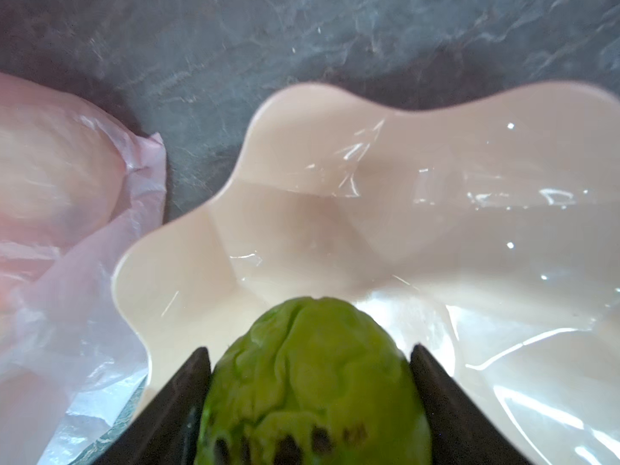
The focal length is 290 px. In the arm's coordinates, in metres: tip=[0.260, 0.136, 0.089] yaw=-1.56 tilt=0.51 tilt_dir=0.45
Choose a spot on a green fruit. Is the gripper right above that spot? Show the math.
Green fruit: pixel (312, 398)
Spot straight below the gripper: (302, 366)
Gap right in the picture: about 0.009 m
Gap up in the picture: about 0.008 m (measured in the arm's xy plane; from this camera angle, the point appears below the landing spot)
Picture right, in the arm's axes = (cos(yaw), sin(yaw)) = (cos(-1.56), sin(-1.56)) = (0.011, -1.000)
Picture up, in the arm's axes = (-sin(yaw), cos(yaw)) = (1.000, 0.011)
Move = gap right * picture right + gap up * picture up = 0.009 * (0.011, -1.000) + 0.008 * (1.000, 0.011) = (0.008, -0.009) m
Target = tip + move = (0.260, 0.136) + (0.008, -0.009) = (0.268, 0.127) m
Distance to move = sqrt(0.008^2 + (-0.009)^2) = 0.012 m
Lined up (within 0.02 m)? 0.012 < 0.02, so yes
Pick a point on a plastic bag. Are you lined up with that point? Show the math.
Plastic bag: pixel (33, 188)
Spot straight below the gripper: (302, 366)
Gap right in the picture: about -0.142 m
Gap up in the picture: about 0.057 m
Picture right, in the arm's axes = (cos(yaw), sin(yaw)) = (cos(-1.56), sin(-1.56)) = (0.011, -1.000)
Picture up, in the arm's axes = (-sin(yaw), cos(yaw)) = (1.000, 0.011)
Move = gap right * picture right + gap up * picture up = -0.142 * (0.011, -1.000) + 0.057 * (1.000, 0.011) = (0.055, 0.143) m
Target = tip + move = (0.260, 0.136) + (0.055, 0.143) = (0.315, 0.279) m
Distance to move = sqrt(0.055^2 + 0.143^2) = 0.153 m
Lined up (within 0.02 m)? 0.153 >= 0.02, so no
